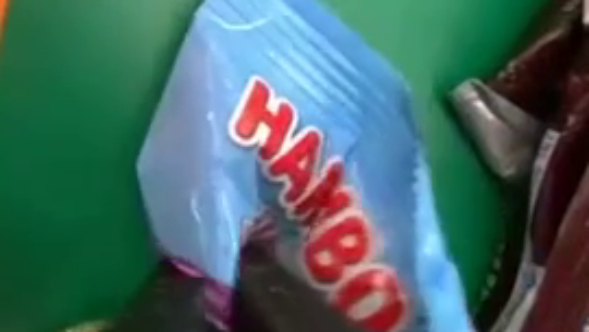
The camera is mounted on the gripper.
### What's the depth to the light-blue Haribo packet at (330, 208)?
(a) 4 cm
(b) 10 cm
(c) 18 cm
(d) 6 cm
b

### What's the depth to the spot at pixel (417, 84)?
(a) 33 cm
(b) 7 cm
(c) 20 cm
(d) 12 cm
d

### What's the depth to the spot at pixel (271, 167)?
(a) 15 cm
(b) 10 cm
b

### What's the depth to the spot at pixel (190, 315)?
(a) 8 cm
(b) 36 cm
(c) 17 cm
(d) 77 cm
a

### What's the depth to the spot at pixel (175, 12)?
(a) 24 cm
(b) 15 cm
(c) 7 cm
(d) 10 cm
d

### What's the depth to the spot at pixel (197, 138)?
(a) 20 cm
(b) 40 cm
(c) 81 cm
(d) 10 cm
d

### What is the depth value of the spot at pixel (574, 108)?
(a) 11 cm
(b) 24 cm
a

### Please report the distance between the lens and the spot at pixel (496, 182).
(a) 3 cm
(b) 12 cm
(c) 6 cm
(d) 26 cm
b

